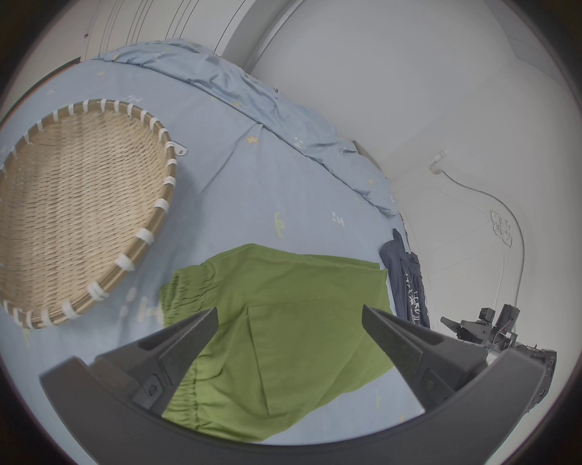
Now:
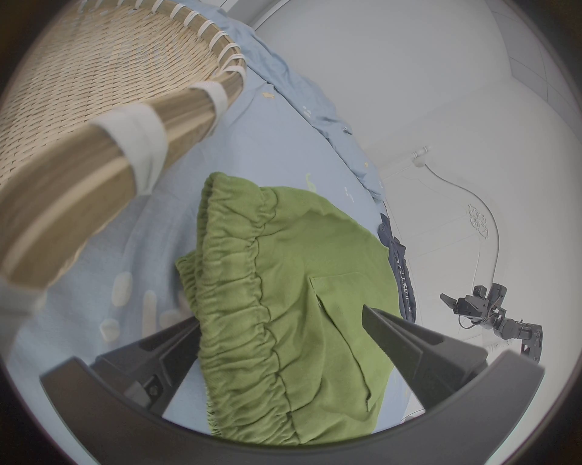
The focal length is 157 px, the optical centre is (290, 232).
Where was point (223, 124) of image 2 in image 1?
[198, 191]
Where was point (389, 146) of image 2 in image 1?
[405, 154]
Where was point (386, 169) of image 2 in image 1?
[404, 180]
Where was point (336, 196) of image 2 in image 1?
[316, 226]
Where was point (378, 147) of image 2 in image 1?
[395, 157]
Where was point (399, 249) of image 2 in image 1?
[411, 267]
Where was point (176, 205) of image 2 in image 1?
[162, 259]
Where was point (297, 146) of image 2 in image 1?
[273, 187]
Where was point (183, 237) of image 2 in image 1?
[165, 276]
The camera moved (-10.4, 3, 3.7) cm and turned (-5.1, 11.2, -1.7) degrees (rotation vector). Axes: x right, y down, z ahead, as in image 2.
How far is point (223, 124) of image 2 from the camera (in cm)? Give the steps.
Match in image 1: (198, 191)
Lens distortion: too large to triangulate
Estimated depth ≈ 13.8 cm
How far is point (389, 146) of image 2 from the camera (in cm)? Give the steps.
Match in image 1: (405, 154)
Lens distortion: too large to triangulate
Estimated depth ≈ 129.1 cm
